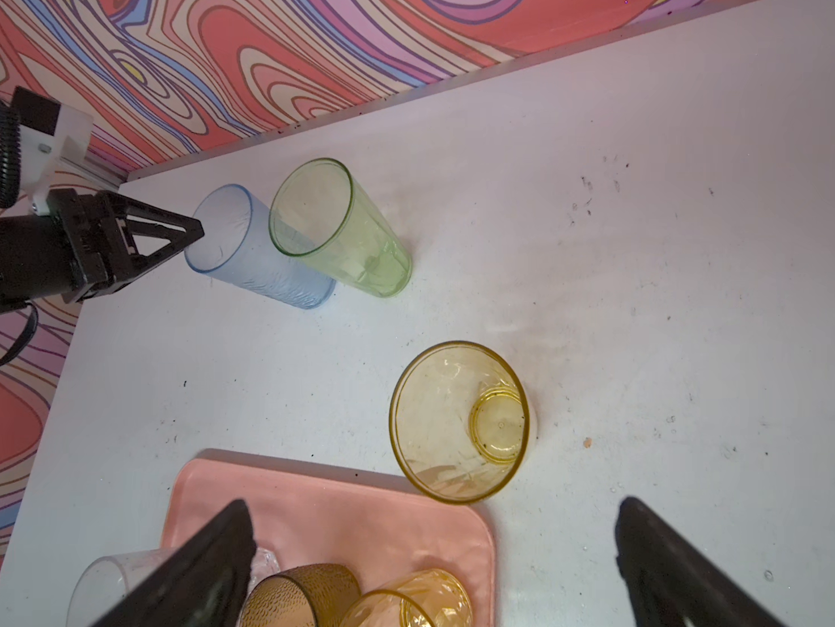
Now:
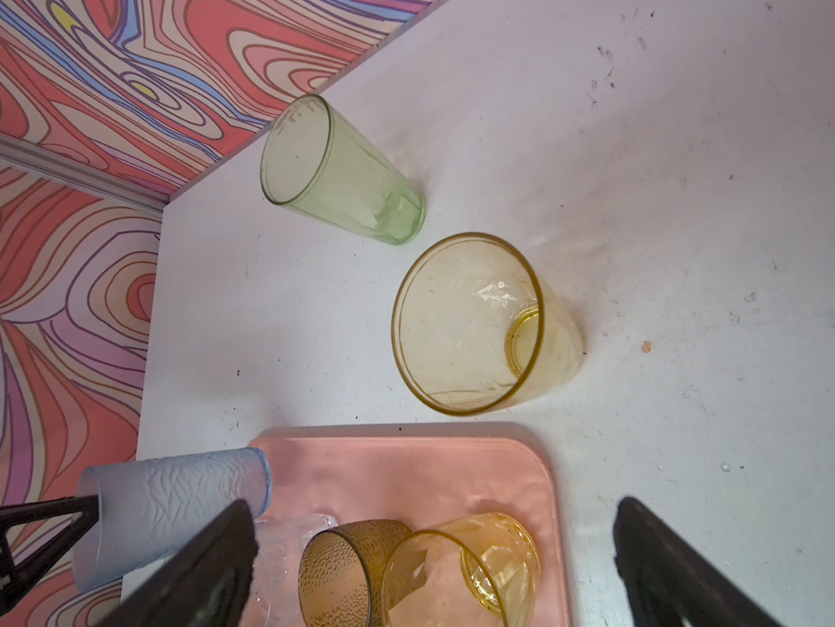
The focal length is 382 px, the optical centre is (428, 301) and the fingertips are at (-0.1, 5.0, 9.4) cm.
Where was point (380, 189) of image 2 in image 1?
[376, 251]
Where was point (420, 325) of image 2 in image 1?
[413, 404]
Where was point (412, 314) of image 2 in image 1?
[409, 395]
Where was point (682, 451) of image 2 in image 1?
[604, 537]
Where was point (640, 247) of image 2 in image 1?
[593, 356]
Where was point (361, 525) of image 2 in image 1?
[311, 571]
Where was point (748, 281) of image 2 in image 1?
[670, 405]
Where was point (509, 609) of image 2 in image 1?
out of view
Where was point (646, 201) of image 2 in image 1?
[603, 319]
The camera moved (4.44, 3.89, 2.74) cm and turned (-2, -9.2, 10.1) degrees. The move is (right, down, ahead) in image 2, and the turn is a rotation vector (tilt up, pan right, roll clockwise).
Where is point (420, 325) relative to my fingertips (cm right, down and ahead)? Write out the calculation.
Same point in image 1: (413, 404)
Lens distortion: small
Without the rotation = (413, 404) rotated by (2, 9.2, -10.1) degrees = (491, 386)
Shift in x = 491 - 420 = 71 px
Pixels from centre = 491 - 428 = 63 px
Depth = (focal length · move right - pixels from centre · move ahead) / shift = (382 · 4.44 - 63 · 2.74) / 71 = (1696.08 - 172.62) / 71 = 1523.46 / 71 = 21.5 cm
Right of the camera = (x - centre x) · depth / focal length = (420 - 428) · 21.5 / 382 = -0.5 cm
Down from the camera = (y - centre y) · depth / focal length = (325 - 301) · 21.5 / 382 = 1.4 cm
From the fingertips = (right, down, depth) - fingertips = (-0.5, 1.4, 21.5) - (-0.1, 5.0, 9.4) = (-0.4, -3.6, 12.1) cm
Is that point where the fingertips would close? no
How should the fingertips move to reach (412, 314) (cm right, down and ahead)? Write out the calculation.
Same point in image 1: (409, 395)
Lens distortion: small
Without the rotation = (409, 395) rotated by (2, 9.2, -10.1) degrees = (486, 378)
Shift in x = 486 - 412 = 74 px
Pixels from centre = 486 - 428 = 58 px
Depth = (focal length · move right - pixels from centre · move ahead) / shift = (382 · 4.44 - 58 · 2.74) / 74 = (1696.08 - 158.92) / 74 = 1537.16 / 74 = 20.8 cm
Right of the camera = (x - centre x) · depth / focal length = (412 - 428) · 20.8 / 382 = -0.9 cm
Down from the camera = (y - centre y) · depth / focal length = (314 - 301) · 20.8 / 382 = 0.7 cm
From the fingertips = (right, down, depth) - fingertips = (-0.9, 0.7, 20.8) - (-0.1, 5.0, 9.4) = (-0.8, -4.3, 11.4) cm
Is that point where the fingertips would close? no
